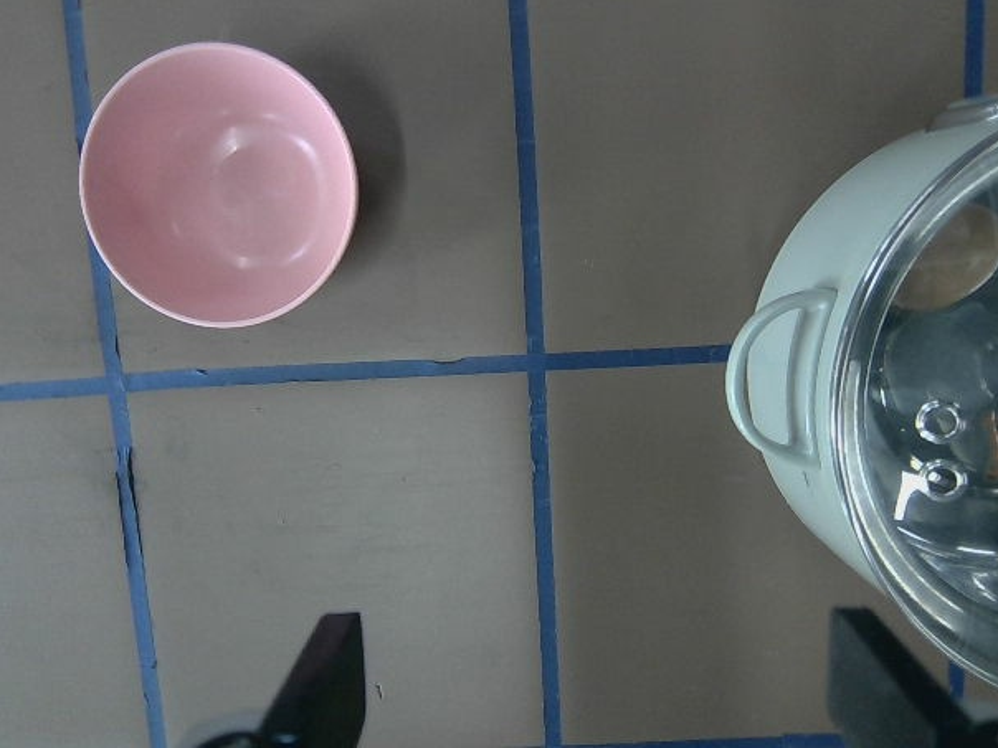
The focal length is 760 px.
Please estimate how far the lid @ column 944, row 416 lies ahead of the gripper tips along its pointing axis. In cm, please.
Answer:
22.8 cm
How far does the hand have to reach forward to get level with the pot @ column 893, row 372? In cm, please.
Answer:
23.2 cm
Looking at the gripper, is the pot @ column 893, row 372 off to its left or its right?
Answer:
right
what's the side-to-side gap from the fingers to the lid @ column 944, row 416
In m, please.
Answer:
0.197 m right
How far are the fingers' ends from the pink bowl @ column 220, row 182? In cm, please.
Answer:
34.5 cm
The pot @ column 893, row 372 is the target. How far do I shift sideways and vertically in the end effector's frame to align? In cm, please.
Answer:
17.2 cm right, 2.4 cm up
